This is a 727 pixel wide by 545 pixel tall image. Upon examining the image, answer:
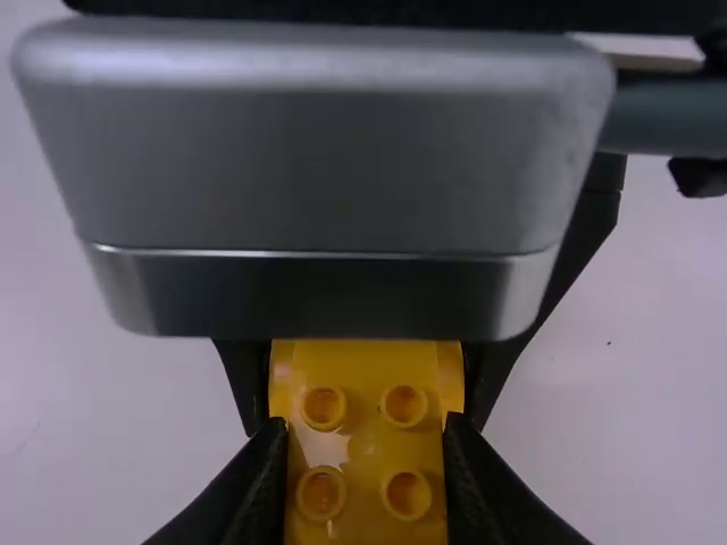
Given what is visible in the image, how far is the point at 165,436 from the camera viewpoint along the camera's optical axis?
0.476 ft

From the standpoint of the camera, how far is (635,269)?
174mm

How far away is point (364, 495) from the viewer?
0.085m

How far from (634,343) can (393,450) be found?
118 millimetres

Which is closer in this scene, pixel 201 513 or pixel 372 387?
pixel 201 513

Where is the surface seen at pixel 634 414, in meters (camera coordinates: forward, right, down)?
(0.151, 0.092, 0.047)

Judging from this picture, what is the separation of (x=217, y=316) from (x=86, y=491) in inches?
5.27

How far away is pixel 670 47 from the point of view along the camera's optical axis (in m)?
0.224

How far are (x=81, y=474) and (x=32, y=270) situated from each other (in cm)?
8.0

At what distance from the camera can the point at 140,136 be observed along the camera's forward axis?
0.032m

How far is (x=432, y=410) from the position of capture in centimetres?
9.3

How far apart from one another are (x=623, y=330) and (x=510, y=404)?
5.3cm

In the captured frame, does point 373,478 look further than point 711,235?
No

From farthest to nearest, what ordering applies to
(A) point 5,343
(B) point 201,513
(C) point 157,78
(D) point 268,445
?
(A) point 5,343 > (D) point 268,445 > (B) point 201,513 > (C) point 157,78

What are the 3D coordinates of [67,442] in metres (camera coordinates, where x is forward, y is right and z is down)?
(0.144, -0.097, 0.054)

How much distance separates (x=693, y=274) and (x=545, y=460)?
0.320ft

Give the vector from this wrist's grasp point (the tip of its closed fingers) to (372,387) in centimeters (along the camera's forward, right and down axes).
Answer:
(0.1, 0.1, -1.1)

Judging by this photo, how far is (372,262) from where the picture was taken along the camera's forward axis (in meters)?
0.039

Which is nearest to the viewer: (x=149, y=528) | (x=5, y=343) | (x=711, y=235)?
(x=149, y=528)

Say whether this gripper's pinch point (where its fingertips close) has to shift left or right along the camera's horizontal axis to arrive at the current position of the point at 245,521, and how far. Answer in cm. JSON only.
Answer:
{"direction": "left", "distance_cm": 1.8}

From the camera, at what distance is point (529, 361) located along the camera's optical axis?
158 mm

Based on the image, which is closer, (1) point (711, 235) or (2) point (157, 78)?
(2) point (157, 78)

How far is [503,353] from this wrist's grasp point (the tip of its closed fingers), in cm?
4.4

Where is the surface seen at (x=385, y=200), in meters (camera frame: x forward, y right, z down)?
(0.035, 0.002, -0.006)

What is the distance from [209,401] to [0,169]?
0.140 m

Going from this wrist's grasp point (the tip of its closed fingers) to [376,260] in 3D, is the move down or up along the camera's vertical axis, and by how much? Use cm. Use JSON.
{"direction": "up", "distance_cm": 3.6}

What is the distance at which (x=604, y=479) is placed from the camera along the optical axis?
0.466 ft
